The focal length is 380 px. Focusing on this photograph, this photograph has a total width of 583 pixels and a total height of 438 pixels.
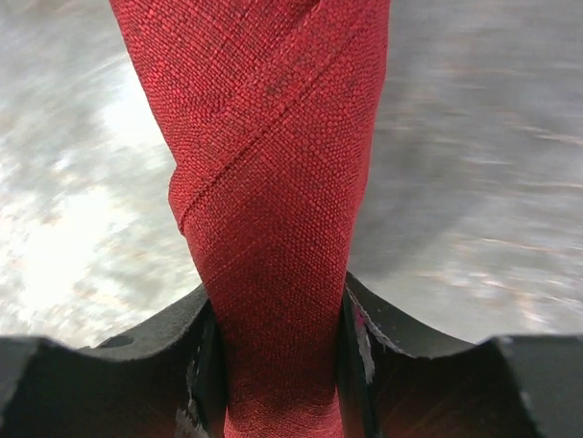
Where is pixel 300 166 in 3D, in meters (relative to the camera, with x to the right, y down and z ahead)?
(0.002, -0.012, 0.085)

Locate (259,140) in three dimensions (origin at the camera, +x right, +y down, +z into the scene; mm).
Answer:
(-7, -18, 84)

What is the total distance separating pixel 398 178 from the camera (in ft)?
0.43

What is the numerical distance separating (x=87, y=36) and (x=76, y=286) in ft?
0.36

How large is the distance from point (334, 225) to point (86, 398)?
0.07m

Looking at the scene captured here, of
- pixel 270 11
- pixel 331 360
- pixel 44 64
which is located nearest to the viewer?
pixel 270 11

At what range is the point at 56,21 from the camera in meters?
0.12

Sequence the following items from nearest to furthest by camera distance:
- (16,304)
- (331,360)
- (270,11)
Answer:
(270,11)
(331,360)
(16,304)

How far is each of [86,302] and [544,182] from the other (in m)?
0.20

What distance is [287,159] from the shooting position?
0.09 meters

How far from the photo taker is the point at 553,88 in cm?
11.4

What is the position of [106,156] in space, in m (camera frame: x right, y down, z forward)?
(-0.070, -0.024, 0.141)

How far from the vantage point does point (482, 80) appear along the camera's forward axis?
0.377 ft

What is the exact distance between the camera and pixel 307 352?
4.02 inches

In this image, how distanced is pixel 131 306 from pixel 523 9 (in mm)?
186

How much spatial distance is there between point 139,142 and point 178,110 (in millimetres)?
55

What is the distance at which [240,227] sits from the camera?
9.2cm

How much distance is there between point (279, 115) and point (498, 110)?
7.8 cm

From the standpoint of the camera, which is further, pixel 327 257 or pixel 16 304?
pixel 16 304

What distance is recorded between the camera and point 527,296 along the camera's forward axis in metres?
0.15

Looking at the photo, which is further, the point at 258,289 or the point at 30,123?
the point at 30,123

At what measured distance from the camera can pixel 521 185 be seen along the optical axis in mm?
129

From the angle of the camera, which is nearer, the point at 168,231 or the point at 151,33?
the point at 151,33
